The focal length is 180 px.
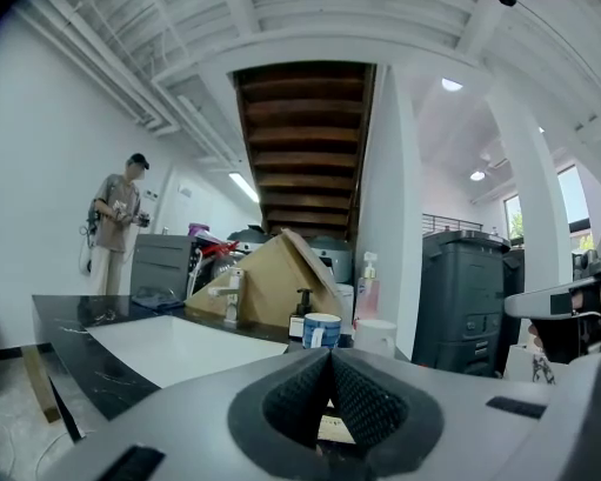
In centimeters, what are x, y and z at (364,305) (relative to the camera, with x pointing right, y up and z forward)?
(17.1, -17.6, 44.2)

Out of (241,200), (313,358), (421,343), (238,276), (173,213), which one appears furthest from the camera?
(241,200)

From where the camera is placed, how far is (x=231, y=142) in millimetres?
2444

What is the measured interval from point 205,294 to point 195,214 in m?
2.767

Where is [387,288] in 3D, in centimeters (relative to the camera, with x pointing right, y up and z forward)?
(47.3, -26.0, 87.2)

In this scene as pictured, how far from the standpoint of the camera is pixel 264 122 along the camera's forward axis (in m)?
1.775

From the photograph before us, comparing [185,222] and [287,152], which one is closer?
[287,152]

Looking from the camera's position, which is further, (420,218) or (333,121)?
(333,121)

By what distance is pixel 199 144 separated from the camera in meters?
2.293

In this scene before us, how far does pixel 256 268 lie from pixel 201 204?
300.6 cm

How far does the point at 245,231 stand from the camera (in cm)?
161.1

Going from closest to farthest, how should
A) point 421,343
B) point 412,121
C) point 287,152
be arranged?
point 421,343
point 412,121
point 287,152

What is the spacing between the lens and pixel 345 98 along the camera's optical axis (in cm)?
146.8

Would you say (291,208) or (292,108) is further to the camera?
(291,208)

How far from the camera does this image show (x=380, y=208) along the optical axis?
125.6 centimetres

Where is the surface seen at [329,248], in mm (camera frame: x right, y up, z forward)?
(260, -71, 1565)

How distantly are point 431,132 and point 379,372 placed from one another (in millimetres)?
2664

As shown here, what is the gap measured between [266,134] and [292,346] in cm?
204.1

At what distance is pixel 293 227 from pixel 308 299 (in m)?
2.303

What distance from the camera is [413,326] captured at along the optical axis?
24.71 inches

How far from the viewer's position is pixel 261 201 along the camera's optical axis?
95.16 inches

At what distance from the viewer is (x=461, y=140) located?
1597 millimetres

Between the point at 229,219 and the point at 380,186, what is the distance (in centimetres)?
330.6
